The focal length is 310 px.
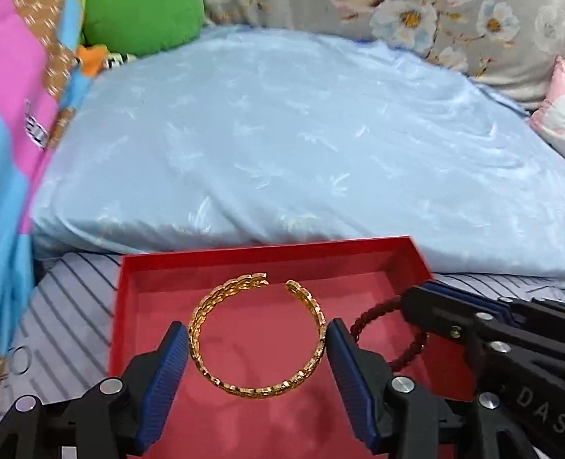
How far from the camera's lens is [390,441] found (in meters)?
0.063

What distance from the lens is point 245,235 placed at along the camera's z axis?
0.256 meters

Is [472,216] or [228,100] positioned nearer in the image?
[472,216]

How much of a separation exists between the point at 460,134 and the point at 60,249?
2.112 ft

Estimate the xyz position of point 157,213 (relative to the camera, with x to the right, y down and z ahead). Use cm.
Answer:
(-10.8, -1.4, 25.4)

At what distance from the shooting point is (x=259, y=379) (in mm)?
202

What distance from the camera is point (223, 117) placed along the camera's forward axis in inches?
15.18

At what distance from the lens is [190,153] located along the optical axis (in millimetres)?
316

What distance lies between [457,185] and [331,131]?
18.5 cm

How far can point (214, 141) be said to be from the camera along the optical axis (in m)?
0.340

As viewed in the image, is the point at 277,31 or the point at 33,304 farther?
the point at 277,31

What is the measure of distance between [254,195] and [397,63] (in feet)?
2.444

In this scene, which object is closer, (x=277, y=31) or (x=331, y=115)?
(x=331, y=115)

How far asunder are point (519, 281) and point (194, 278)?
378 mm

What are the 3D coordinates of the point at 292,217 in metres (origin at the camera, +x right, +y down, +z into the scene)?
(0.008, -0.011, 0.270)

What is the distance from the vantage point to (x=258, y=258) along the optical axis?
0.770ft

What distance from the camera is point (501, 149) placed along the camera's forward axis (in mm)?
514
